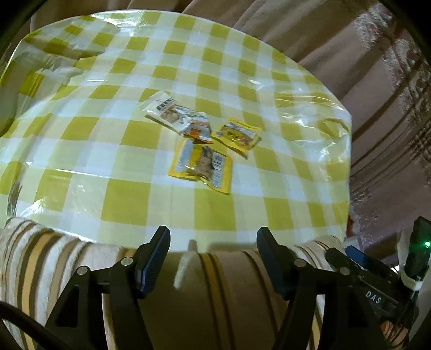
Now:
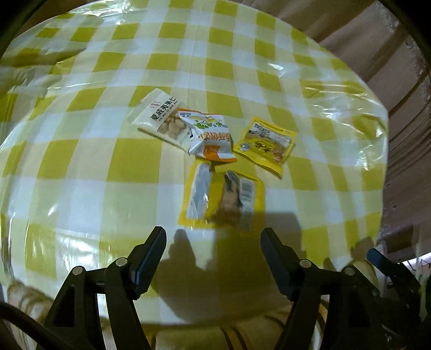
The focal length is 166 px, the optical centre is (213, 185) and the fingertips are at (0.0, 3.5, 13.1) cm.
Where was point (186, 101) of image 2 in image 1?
[181, 101]
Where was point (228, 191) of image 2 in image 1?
[204, 156]
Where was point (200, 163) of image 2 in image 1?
[186, 139]
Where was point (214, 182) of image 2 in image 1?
[194, 149]
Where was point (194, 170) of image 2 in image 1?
[182, 142]
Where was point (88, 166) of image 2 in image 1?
[106, 135]
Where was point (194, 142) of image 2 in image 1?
[183, 126]
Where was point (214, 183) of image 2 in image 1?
[194, 150]
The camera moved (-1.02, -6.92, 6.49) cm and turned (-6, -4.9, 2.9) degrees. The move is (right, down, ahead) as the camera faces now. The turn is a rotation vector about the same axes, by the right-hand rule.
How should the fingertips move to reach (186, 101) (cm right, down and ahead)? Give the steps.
Match in image 1: (181, 101)
Lens distortion: too large to triangulate
Estimated depth ≈ 21.7 cm
Right of the camera ≈ -3.8 cm
Down from the camera ≈ -12.1 cm
From the fingertips = (right, down, depth) - fingertips = (-3.8, -12.1, 21.7) - (0.0, 3.5, 13.1) = (-3.8, -15.6, 8.6) cm
Between the fingers? no
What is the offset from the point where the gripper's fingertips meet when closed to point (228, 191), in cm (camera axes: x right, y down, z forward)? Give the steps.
Match in image 1: (204, 156)
Lens distortion: small
Without the rotation = (204, 156) rotated by (6, 4.9, -2.9) degrees = (216, 138)
Shift in y = 138 - 191 = -53 px
Pixels from centre = 138 - 185 = -47 px
Depth = (focal length × move down - pixels from centre × move ahead) / shift = (166 × (-6.92) - (-47) × 6.49) / (-53) = (-1148.72 - (-305.03)) / (-53) = -843.69 / (-53) = 15.9 cm
Right of the camera = (x - centre x) × depth / focal length = (228 - 213) × 15.9 / 166 = 1.4 cm
Down from the camera = (y - centre y) × depth / focal length = (191 - 185) × 15.9 / 166 = 0.6 cm
From the fingertips = (right, down, depth) - fingertips = (1.4, 0.6, 15.9) - (0.0, 3.5, 13.1) = (1.4, -2.9, 2.8) cm
Between the fingers? no
